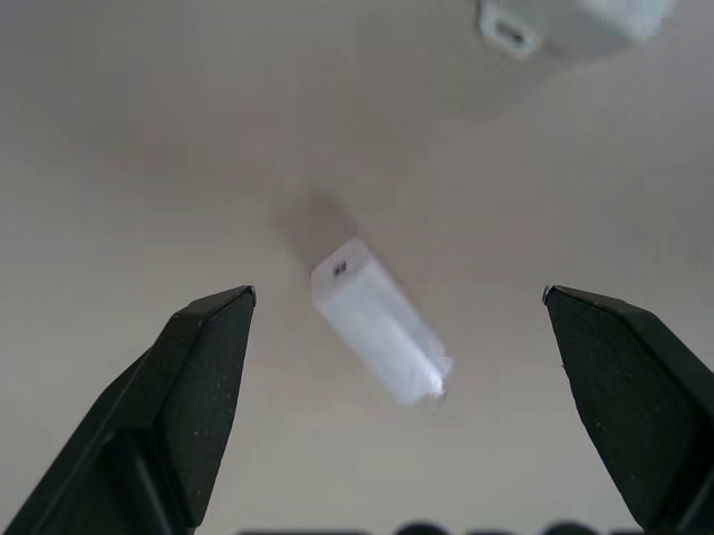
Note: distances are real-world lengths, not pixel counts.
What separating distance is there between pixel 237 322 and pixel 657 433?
77 mm

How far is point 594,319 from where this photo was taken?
8.2 centimetres

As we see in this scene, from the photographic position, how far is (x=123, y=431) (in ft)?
0.188

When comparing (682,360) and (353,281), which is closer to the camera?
(682,360)

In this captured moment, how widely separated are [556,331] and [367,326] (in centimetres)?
6.6

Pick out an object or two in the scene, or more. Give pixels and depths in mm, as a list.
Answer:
- white charger (377,331): 151 mm

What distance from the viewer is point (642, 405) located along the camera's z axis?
0.069 meters

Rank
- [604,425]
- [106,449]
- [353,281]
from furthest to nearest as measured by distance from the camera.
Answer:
[353,281], [604,425], [106,449]

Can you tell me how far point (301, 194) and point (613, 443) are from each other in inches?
4.43

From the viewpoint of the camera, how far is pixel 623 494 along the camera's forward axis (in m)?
0.074

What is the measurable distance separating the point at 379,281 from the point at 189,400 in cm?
9.1

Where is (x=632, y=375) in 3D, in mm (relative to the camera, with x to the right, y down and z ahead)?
(45, 17, 71)

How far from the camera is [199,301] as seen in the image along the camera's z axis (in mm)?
89

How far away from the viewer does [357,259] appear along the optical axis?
0.493 feet

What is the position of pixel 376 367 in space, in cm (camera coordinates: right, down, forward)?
(0.7, 3.5, 15.6)

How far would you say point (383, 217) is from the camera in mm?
154

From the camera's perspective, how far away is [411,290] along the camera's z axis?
6.39 inches

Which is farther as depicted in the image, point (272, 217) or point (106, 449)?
point (272, 217)
